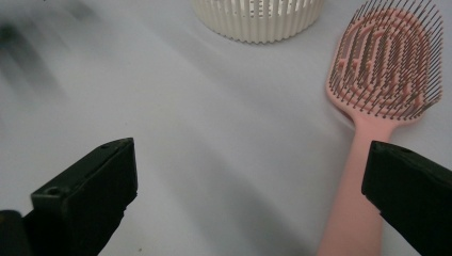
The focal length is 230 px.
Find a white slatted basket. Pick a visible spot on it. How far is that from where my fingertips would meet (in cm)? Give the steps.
Where the fingertips would meet: pixel (243, 141), depth ≈ 11.2 cm
White slatted basket: pixel (249, 20), depth ≈ 20.0 cm
Forward = object depth − fingertip depth = 20.0 − 11.2 = 8.8 cm
Right of the fingertips ≈ 1.2 cm
Down from the fingertips ≈ -9.9 cm
Distance = √(forward² + right² + down²) = √(8.8² + 1.2² + (-9.9)²) = 13.3 cm
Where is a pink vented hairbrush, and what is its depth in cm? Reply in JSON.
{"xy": [383, 84], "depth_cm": 17.3}
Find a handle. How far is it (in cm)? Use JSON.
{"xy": [352, 234], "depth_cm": 12.5}
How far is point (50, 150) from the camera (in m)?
0.197
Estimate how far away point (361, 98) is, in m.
0.166
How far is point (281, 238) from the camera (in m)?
0.144
